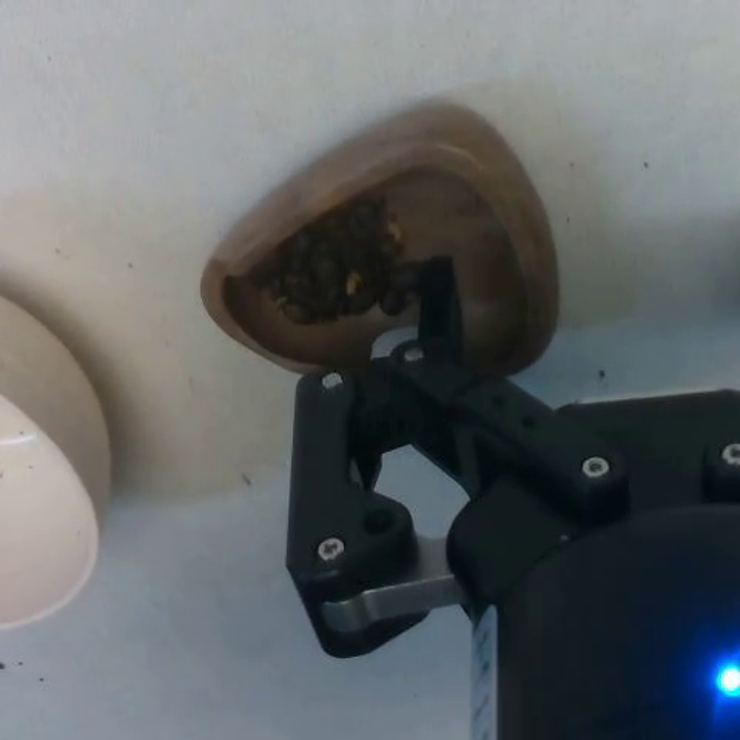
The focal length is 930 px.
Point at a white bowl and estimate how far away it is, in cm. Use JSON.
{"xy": [53, 423], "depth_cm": 23.8}
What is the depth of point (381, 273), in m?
0.259
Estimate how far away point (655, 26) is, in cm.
22.1
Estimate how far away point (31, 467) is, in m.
0.309
